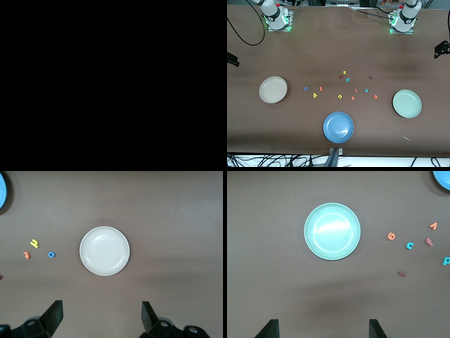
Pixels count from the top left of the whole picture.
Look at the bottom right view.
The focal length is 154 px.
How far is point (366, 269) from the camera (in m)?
0.576
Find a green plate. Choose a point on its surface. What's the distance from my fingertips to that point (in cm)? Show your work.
Where the fingertips would meet: at (324, 322), depth ≈ 16.4 cm
Green plate: at (333, 231), depth ≈ 55.2 cm
Ahead = object depth − fingertip depth = 55.2 − 16.4 = 38.8 cm
Right of the fingertips ≈ 0.7 cm
Down from the fingertips ≈ -18.2 cm
Distance = √(ahead² + right² + down²) = √(38.8² + 0.7² + (-18.2)²) = 42.9 cm
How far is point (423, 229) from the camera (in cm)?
56.1
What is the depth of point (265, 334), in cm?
12.1
